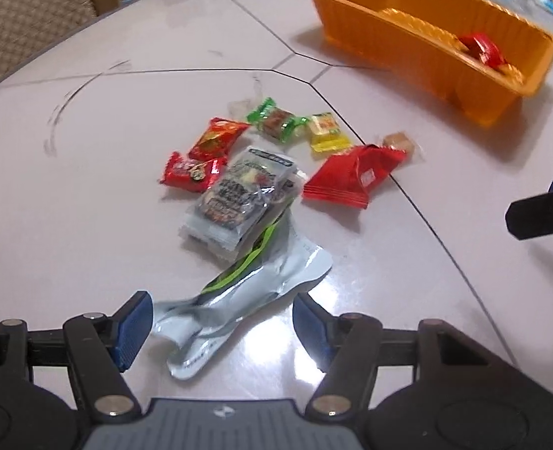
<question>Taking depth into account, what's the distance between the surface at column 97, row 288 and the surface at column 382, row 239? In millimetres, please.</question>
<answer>Roughly 189 millimetres</answer>
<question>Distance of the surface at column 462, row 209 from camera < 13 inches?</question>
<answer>Yep</answer>
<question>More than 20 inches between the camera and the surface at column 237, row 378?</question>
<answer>Nope</answer>
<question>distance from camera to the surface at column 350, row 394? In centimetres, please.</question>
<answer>Roughly 6.7 centimetres</answer>
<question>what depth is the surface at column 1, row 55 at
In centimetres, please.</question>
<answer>Roughly 75.6 centimetres</answer>
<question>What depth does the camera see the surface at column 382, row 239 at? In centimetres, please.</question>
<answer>Roughly 23.9 centimetres</answer>
